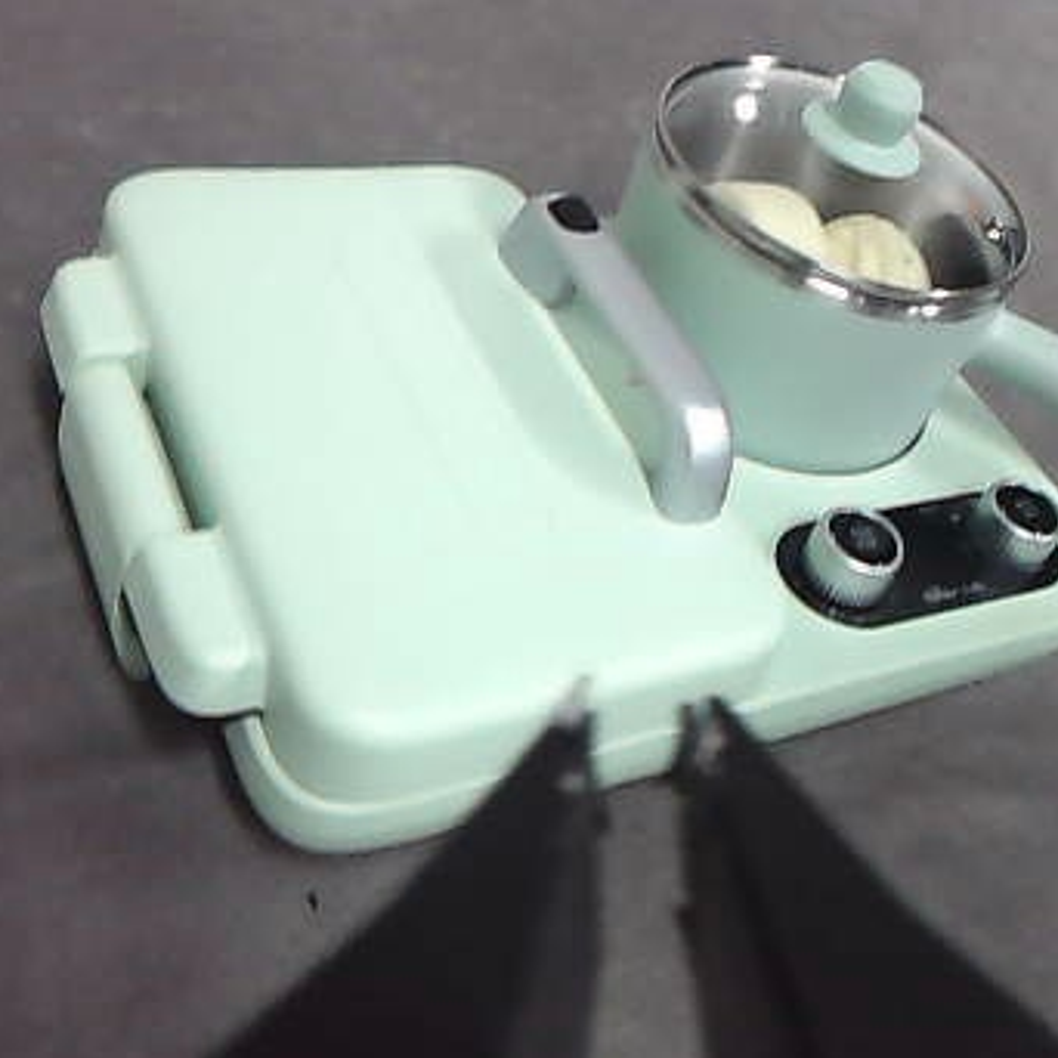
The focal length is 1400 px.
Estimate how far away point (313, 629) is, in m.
0.386
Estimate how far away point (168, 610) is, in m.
0.389
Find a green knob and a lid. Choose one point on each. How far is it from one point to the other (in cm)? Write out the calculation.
Green knob: pixel (864, 128), depth ≈ 51.7 cm
Lid: pixel (824, 174), depth ≈ 52.9 cm
Gap in the image plane ≈ 2.0 cm
Depth gap = 52.9 - 51.7 = 1.2 cm
Total distance = √(gap in the image plane² + depth gap²) = √(2.0² + 1.2²) = 2.3 cm
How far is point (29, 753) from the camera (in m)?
0.426
